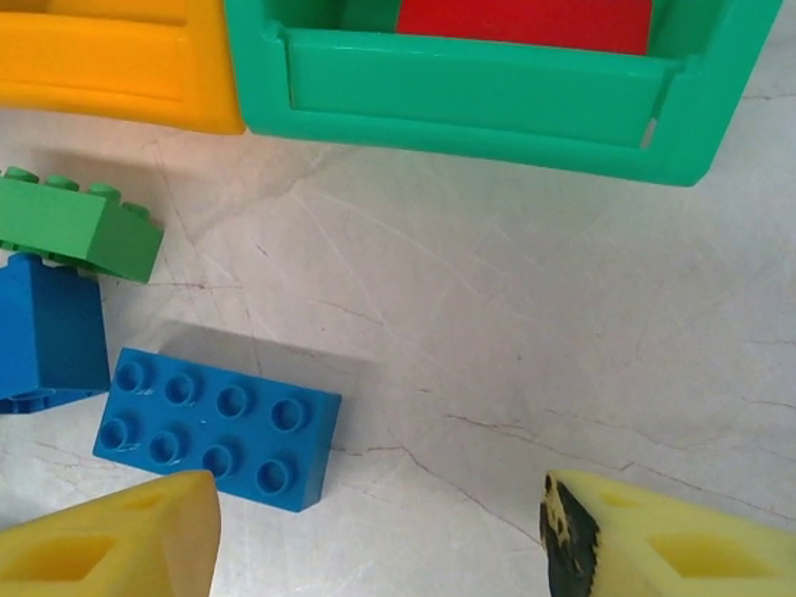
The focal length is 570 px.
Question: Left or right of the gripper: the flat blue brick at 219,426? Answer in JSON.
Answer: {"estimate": "left"}

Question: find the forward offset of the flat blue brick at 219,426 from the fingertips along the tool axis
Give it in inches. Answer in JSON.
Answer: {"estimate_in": 2.1}

